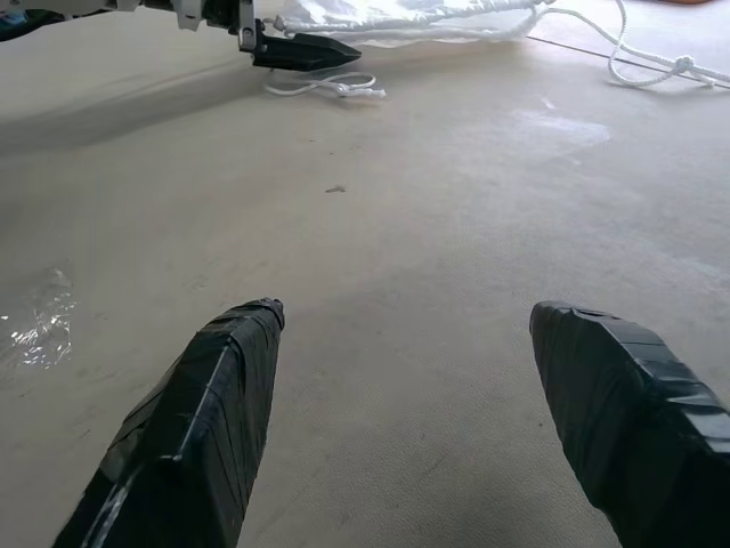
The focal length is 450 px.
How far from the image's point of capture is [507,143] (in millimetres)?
231

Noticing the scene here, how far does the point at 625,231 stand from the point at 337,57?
9.32 inches

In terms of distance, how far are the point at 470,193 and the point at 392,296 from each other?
0.235 ft

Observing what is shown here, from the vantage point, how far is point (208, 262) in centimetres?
18.3

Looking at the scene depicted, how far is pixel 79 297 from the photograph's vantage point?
17.2 centimetres

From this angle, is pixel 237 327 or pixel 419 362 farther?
pixel 419 362

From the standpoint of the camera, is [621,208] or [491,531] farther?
[621,208]

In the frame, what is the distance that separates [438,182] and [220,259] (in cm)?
10.4

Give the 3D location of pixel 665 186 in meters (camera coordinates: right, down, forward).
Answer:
(0.133, -0.041, 0.194)

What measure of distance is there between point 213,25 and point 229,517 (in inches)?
12.85

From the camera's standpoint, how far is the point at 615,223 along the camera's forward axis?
0.179m

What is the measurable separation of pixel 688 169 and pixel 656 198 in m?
0.031

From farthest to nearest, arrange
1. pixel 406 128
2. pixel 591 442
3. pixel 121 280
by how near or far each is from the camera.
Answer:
1. pixel 406 128
2. pixel 121 280
3. pixel 591 442

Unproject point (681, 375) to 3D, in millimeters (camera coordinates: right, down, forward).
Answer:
(47, 14, 65)

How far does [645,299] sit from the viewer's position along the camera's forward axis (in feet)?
0.488

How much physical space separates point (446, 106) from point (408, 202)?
10.2 centimetres

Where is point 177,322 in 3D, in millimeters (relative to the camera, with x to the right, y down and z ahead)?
(-64, 15, 160)

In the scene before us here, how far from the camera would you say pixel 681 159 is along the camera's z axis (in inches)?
8.21

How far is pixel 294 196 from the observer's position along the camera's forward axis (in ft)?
0.693

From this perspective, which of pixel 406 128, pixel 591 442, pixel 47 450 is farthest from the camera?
pixel 406 128

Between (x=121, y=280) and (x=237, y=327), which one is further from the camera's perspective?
(x=121, y=280)

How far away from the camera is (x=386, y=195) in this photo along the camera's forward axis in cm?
20.5

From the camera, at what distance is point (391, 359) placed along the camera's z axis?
5.46 inches
